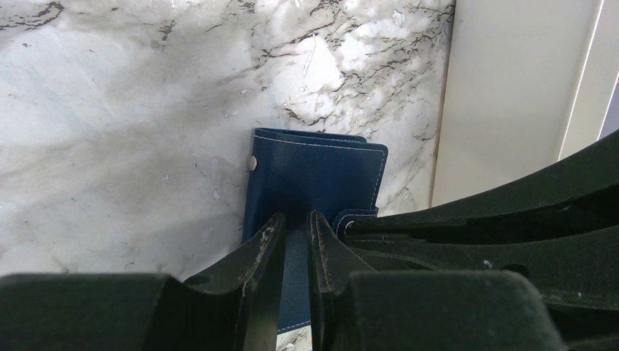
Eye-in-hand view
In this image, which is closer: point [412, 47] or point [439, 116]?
point [412, 47]
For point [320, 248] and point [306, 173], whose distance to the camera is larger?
point [306, 173]
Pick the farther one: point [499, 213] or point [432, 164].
point [432, 164]
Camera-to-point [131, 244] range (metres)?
approximately 0.123 meters
